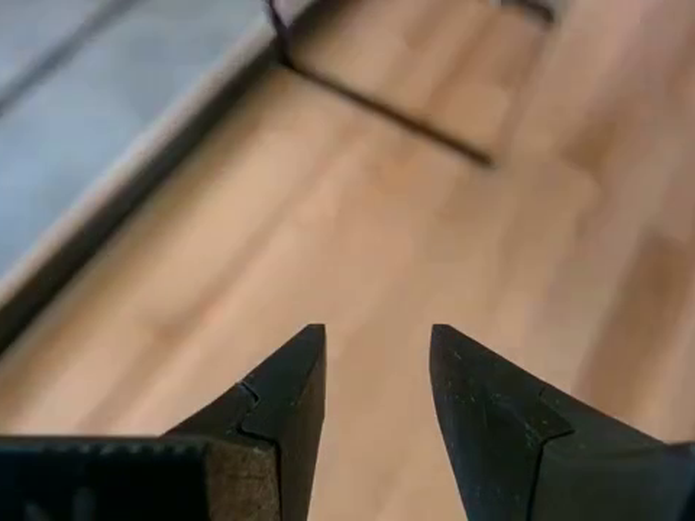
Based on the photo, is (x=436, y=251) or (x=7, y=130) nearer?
(x=436, y=251)

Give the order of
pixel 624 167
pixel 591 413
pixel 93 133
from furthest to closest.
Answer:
pixel 93 133 → pixel 624 167 → pixel 591 413

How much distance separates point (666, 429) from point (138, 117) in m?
1.600

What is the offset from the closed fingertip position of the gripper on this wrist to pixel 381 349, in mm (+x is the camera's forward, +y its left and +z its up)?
(199, -13, -39)

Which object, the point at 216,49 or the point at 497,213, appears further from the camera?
the point at 216,49

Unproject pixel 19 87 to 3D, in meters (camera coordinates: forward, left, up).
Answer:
(1.576, 1.121, 0.592)

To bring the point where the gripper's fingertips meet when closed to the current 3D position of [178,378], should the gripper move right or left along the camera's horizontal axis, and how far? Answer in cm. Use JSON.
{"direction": "left", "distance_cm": 11.8}

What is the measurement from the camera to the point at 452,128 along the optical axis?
386mm

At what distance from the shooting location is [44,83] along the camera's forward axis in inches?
62.21

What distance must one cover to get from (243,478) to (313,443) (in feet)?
0.149

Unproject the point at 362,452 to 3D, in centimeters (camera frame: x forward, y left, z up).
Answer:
(28.2, -0.9, -11.6)

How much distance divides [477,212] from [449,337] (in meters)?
0.271

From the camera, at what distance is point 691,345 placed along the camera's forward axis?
307mm

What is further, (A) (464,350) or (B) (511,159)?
(B) (511,159)

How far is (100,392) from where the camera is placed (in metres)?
0.298

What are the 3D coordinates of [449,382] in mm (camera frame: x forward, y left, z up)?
(91, -20, -24)

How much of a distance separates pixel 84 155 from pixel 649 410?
1.589 metres

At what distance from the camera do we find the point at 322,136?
0.383m

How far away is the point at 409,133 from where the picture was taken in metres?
0.383

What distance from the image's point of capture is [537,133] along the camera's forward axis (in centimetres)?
38.1

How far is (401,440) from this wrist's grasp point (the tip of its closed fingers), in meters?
0.198

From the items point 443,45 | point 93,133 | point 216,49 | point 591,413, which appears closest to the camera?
point 591,413

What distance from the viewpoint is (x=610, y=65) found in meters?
0.412

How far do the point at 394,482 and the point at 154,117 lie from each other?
1507 mm

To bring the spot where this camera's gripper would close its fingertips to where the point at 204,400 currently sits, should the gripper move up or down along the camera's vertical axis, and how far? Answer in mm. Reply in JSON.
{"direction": "down", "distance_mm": 69}

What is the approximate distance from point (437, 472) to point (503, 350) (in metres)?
0.088

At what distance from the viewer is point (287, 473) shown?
2.45 inches
